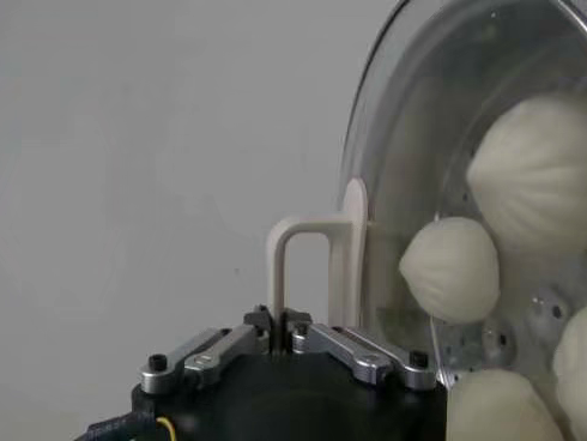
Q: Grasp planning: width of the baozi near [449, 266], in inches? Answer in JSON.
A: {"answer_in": 2.4}
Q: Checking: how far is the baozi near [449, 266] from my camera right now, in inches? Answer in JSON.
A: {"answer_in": 10.4}
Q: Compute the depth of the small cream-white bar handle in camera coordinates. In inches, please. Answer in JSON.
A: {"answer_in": 9.2}
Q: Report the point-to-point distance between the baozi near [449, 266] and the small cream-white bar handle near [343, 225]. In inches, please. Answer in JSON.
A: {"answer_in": 3.5}
